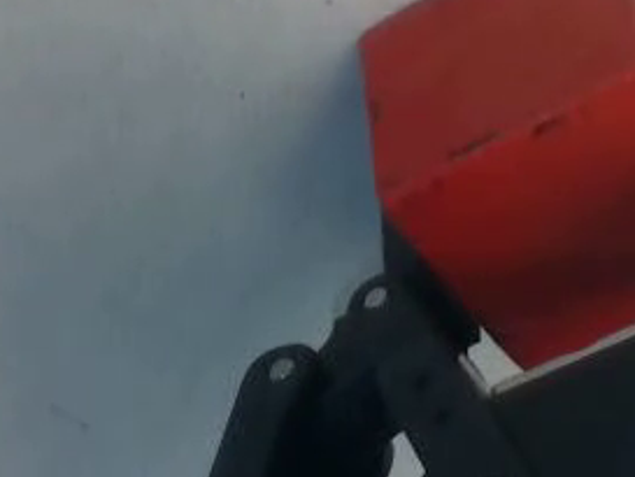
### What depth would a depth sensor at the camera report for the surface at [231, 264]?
290 mm

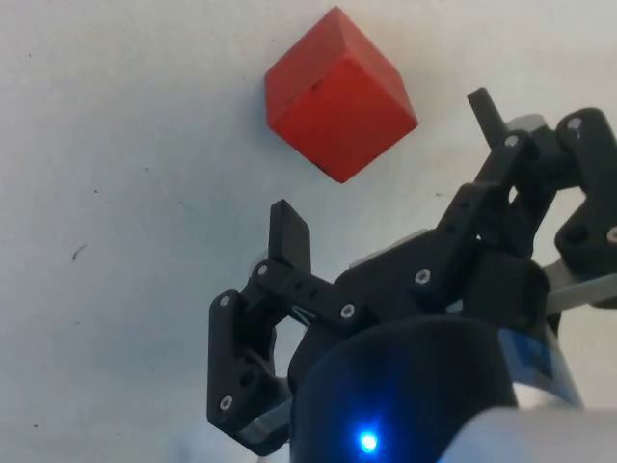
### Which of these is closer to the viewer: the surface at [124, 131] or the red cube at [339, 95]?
The red cube at [339, 95]

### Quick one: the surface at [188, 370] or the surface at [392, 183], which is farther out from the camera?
The surface at [188, 370]

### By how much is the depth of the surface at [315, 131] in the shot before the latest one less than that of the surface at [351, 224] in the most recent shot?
98 mm

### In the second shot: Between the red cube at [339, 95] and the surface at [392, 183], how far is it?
109 mm

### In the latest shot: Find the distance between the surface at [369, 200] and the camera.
356 mm

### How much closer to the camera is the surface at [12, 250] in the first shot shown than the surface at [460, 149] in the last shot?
52 mm

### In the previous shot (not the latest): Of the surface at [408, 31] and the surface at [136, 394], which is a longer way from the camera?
The surface at [136, 394]

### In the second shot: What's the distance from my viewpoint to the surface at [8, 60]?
283 mm

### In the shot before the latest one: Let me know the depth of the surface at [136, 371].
306 mm

